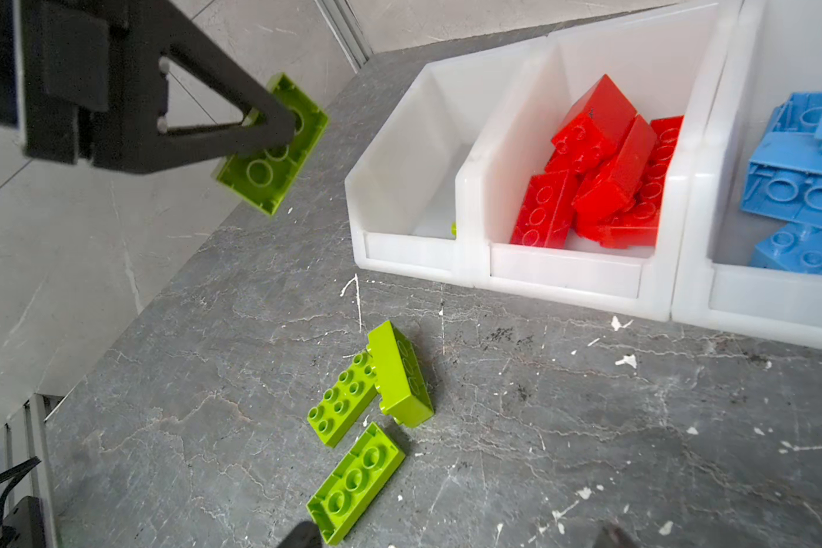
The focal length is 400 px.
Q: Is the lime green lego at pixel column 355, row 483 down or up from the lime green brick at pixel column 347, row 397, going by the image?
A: Down.
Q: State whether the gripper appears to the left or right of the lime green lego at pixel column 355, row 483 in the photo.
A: Right.
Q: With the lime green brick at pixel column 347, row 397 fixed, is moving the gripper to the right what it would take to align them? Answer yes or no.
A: No.
